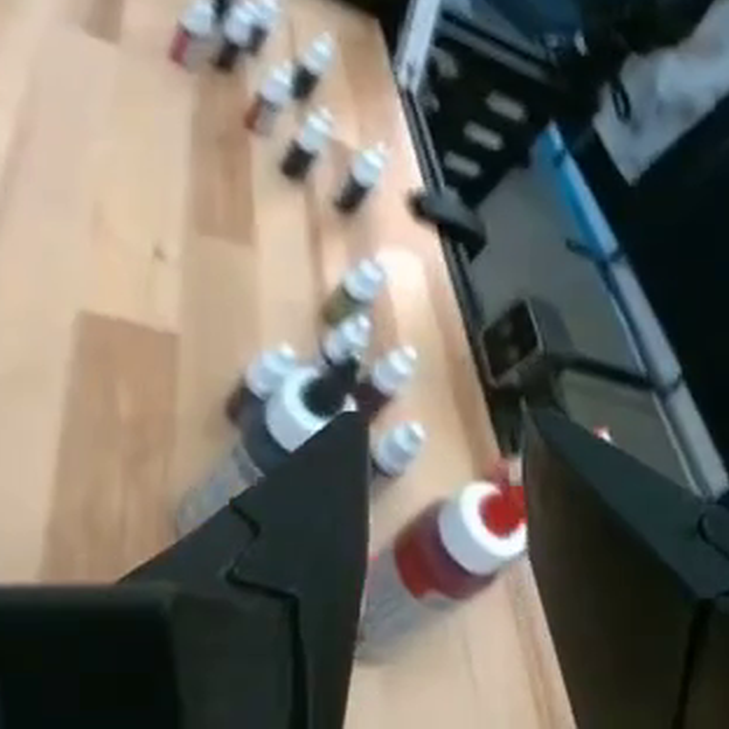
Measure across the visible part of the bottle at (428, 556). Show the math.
Physical size ≈ 3.2 cm
Endpoints: (407, 526), (460, 602)
Size in pixels = √((460 - 407)² + (602 - 526)²) = 93 px
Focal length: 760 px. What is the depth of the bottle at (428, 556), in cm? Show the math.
Depth = focal length · physical size / size in pixels = 760 · 3.2 / 93 = 26.2 cm
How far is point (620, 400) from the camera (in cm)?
217.6
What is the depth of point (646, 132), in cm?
267.9
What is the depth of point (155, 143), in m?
0.443
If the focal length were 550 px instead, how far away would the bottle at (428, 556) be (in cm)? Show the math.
Depth = focal length · physical size / size in pixels = 550 · 3.2 / 93 = 18.9 cm
